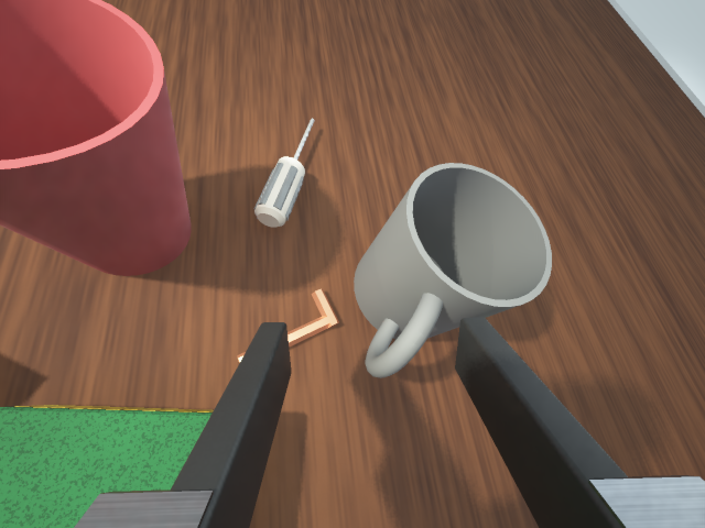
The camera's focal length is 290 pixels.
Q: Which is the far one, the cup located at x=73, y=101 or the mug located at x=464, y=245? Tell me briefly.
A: The mug, it's more distant.
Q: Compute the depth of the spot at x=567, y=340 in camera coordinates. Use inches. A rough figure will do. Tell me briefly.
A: The depth is 9 in.
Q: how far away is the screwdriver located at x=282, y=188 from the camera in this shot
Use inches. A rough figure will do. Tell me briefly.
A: Approximately 8 in.
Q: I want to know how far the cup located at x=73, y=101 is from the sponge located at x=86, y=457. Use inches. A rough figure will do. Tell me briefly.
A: roughly 6 in
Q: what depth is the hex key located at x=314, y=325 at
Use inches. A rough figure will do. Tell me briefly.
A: Depth: 7 in.
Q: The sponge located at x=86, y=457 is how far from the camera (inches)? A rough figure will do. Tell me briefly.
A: Somewhere near 4 in.
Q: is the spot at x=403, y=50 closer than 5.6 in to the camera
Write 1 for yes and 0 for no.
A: 0
